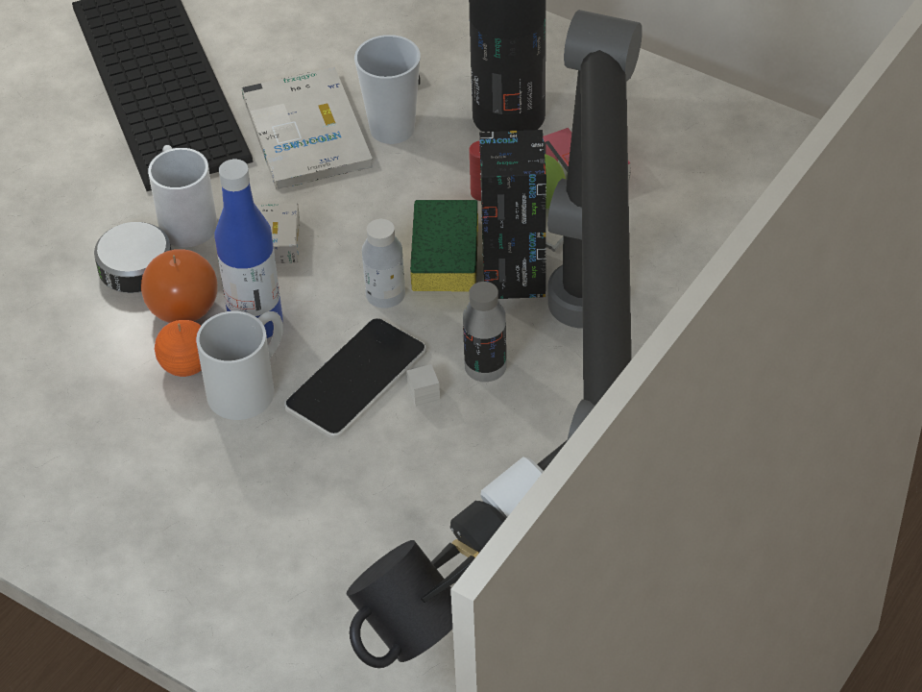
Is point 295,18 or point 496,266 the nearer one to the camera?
point 496,266

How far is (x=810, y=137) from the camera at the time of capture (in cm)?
189.4

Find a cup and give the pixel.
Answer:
(389,86)

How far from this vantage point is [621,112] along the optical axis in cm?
207.8

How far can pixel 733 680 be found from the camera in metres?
2.456

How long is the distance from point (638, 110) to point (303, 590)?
2.573 feet

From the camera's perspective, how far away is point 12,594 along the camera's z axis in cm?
212.9

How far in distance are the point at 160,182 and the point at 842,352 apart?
2.581 ft

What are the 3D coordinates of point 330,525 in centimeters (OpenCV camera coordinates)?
(-13.2, 18.2, 215.4)

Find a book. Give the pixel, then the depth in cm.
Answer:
[306, 128], 252.4 cm

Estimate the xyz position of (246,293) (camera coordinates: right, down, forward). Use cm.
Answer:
(-22.9, -5.6, 226.5)

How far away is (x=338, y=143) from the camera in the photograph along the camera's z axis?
2505mm

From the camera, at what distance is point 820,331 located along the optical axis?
2140mm

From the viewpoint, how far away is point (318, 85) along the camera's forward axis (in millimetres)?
2575

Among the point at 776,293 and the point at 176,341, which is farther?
the point at 176,341

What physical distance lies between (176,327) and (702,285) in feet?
2.299

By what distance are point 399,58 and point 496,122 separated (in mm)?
137

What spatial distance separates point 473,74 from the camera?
2485mm

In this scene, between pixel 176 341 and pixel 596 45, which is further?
pixel 176 341
